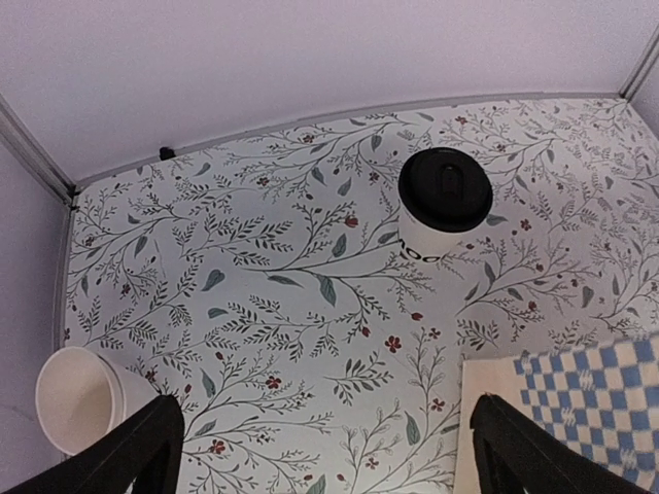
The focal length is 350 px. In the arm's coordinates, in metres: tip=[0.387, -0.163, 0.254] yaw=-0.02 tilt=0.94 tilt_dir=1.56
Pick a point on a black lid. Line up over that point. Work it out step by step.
Black lid: at (445, 189)
Where the gripper would land: (330, 416)
Error right in the picture ≈ 0.100 m
Error up in the picture ≈ 0.178 m
Picture right, in the arm's axes = (cos(yaw), sin(yaw)) = (cos(-0.02), sin(-0.02)) = (1.000, -0.020)
Picture up, in the arm's axes = (-sin(yaw), cos(yaw)) = (0.020, 1.000)
Move = error right × picture right + error up × picture up = 0.100 × (1.000, -0.020) + 0.178 × (0.020, 1.000) = (0.104, 0.176) m
Goal = tip + move = (0.387, -0.163) + (0.104, 0.176) = (0.491, 0.013) m
Length of the move = √(0.104² + 0.176²) = 0.204 m
Lined up to begin with (within 0.02 m)? 0.204 ≥ 0.02, so no
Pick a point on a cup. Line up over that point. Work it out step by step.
Cup: at (85, 395)
Where the gripper would land: (330, 416)
Error right in the picture ≈ -0.226 m
Error up in the picture ≈ -0.006 m, after correcting for the viewing angle (in raw pixels, the point is above the landing spot)
Picture right, in the arm's axes = (cos(yaw), sin(yaw)) = (cos(-0.02), sin(-0.02)) = (1.000, -0.020)
Picture up, in the arm's axes = (-sin(yaw), cos(yaw)) = (0.020, 1.000)
Move = error right × picture right + error up × picture up = -0.226 × (1.000, -0.020) + (-0.006) × (0.020, 1.000) = (-0.226, -0.001) m
Goal = tip + move = (0.387, -0.163) + (-0.226, -0.001) = (0.161, -0.164) m
Length of the move = √((-0.226)² + (-0.001)²) = 0.226 m
Lined up to begin with (within 0.02 m)? 0.226 ≥ 0.02, so no
